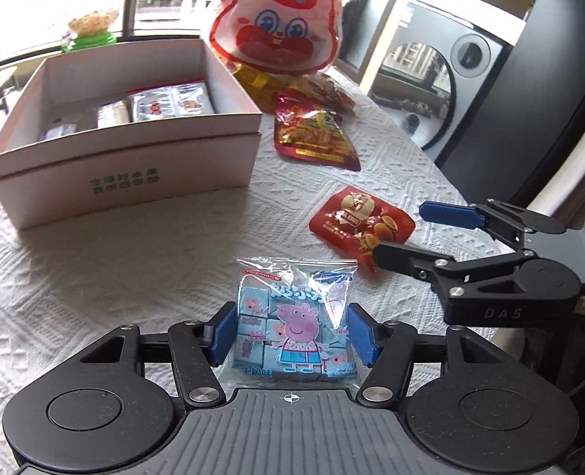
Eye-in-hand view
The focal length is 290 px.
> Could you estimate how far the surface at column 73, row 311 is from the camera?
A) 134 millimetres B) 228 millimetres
A) 134 millimetres
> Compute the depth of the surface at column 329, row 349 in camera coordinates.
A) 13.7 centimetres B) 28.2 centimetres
A) 13.7 centimetres
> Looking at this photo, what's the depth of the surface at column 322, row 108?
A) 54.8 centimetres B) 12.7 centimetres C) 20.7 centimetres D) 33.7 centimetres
D) 33.7 centimetres
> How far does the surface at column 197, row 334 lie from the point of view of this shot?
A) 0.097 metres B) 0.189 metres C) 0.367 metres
A) 0.097 metres
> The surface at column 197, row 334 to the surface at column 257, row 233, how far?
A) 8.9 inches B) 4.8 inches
B) 4.8 inches
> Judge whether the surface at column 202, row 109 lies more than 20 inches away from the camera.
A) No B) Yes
A) No
